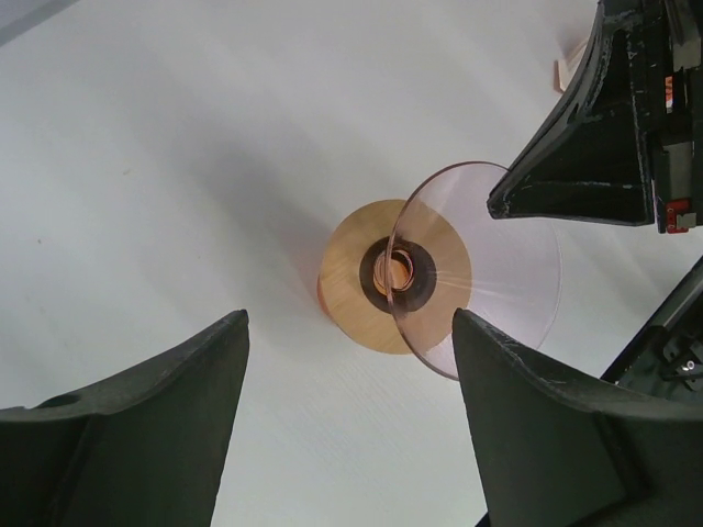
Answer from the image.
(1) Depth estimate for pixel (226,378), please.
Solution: Maybe 123 mm.
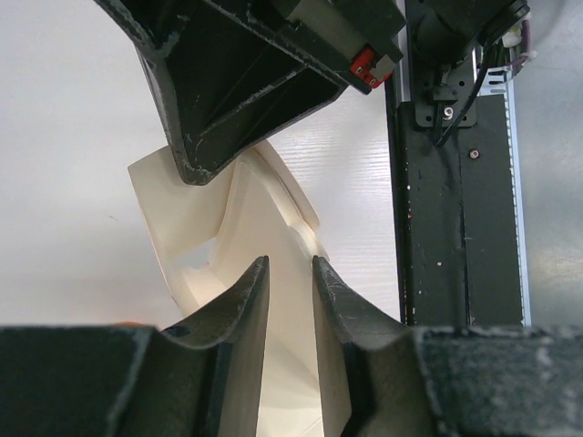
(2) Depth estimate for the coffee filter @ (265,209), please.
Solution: Maybe 172 mm.
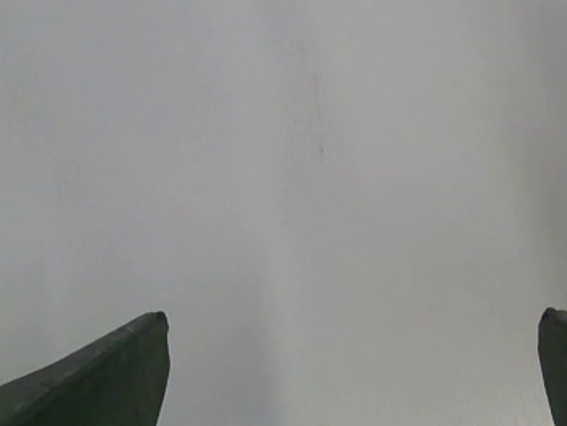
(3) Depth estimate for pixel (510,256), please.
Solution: Maybe 276 mm.
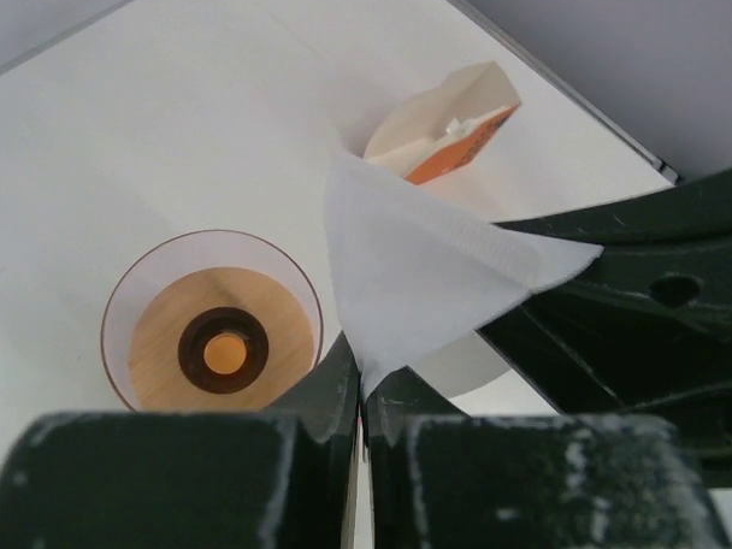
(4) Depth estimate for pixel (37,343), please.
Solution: Maybe 419 mm.
